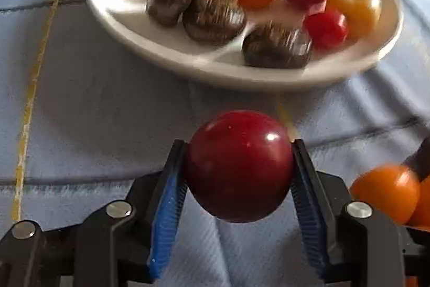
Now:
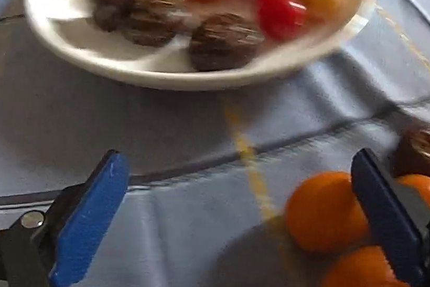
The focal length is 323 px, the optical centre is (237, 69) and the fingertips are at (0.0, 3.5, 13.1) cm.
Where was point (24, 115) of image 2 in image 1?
[74, 100]
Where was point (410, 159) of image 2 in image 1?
out of view
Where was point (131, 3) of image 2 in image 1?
[194, 4]
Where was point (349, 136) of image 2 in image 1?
[381, 139]
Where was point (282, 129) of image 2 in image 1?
[327, 130]
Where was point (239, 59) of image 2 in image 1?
[294, 65]
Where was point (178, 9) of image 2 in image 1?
[236, 14]
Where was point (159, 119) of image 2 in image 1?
[218, 114]
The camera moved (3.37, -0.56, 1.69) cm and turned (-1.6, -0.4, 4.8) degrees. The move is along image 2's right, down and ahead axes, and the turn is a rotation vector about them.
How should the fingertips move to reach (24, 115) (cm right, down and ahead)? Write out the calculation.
Same point in image 1: (74, 100)
Lens distortion: too large to triangulate
Estimated depth ≈ 16.5 cm
Right of the camera ≈ -13.1 cm
Down from the camera ≈ 2.8 cm
From the fingertips = (right, down, depth) - fingertips = (-13.1, 2.8, 16.5) - (0.0, 3.5, 13.1) = (-13.1, -0.7, 3.4) cm
Between the fingers? no
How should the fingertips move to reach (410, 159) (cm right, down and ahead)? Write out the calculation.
Same point in image 1: out of view, so can't triangulate
Estimated depth ≈ 14.0 cm
Right of the camera ≈ 8.6 cm
Down from the camera ≈ 4.4 cm
From the fingertips = (right, down, depth) - fingertips = (8.6, 4.4, 14.0) - (0.0, 3.5, 13.1) = (8.6, 0.9, 0.9) cm
Between the fingers? no
